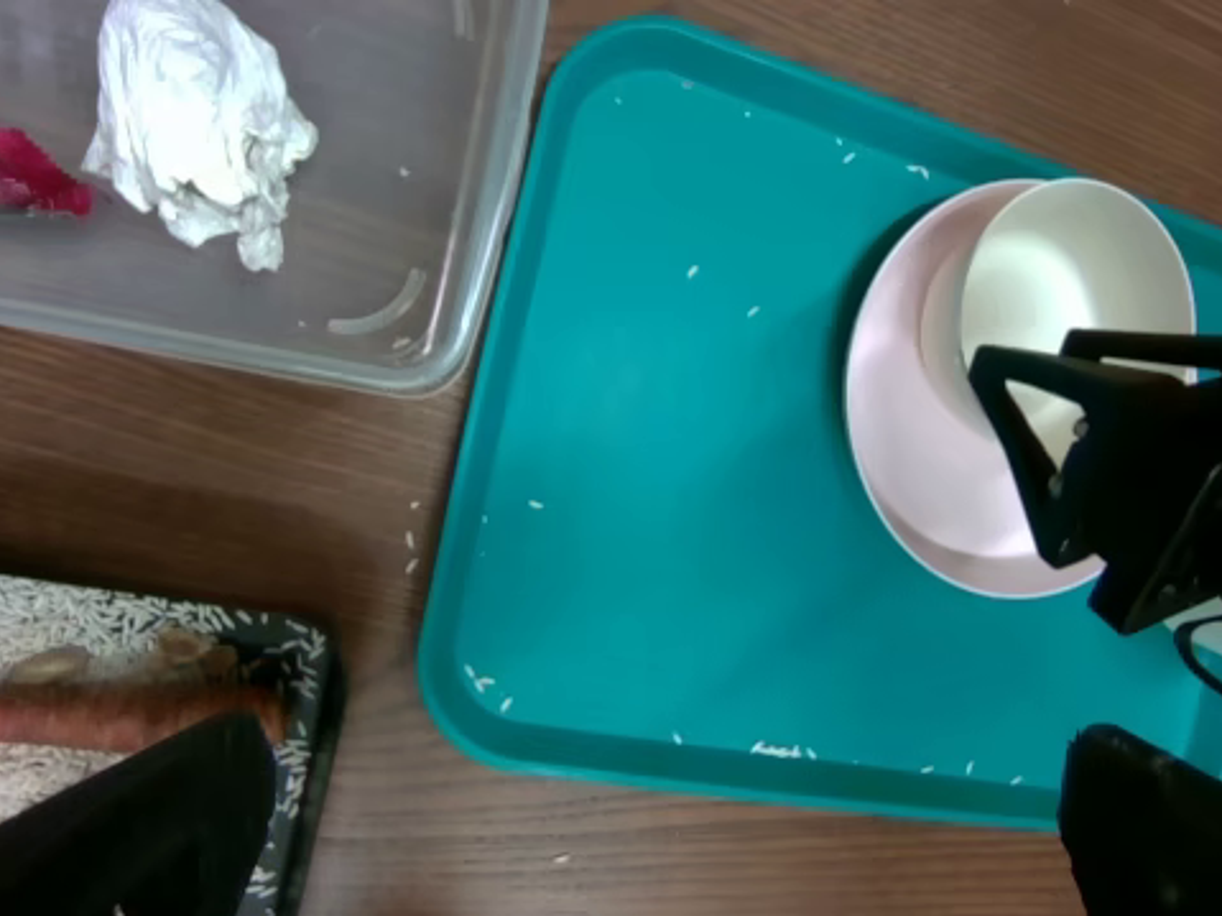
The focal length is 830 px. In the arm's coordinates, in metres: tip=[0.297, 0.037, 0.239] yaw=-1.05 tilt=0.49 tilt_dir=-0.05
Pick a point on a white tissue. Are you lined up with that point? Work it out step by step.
White tissue: pixel (205, 136)
Where the gripper would land: (499, 515)
Offset right in the image ≈ -0.093 m
Offset up in the image ≈ 0.126 m
Image right, in the arm's axes = (cos(yaw), sin(yaw)) = (cos(-1.05), sin(-1.05)) = (0.498, -0.867)
Image up, in the arm's axes = (-sin(yaw), cos(yaw)) = (0.867, 0.498)
Move = offset right × image right + offset up × image up = -0.093 × (0.498, -0.867) + 0.126 × (0.867, 0.498) = (0.063, 0.143) m
Goal = tip + move = (0.297, 0.037) + (0.063, 0.143) = (0.360, 0.180) m
Distance to move = √(0.063² + 0.143²) = 0.156 m
Lined up (within 0.02 m)? 0.156 ≥ 0.02, so no
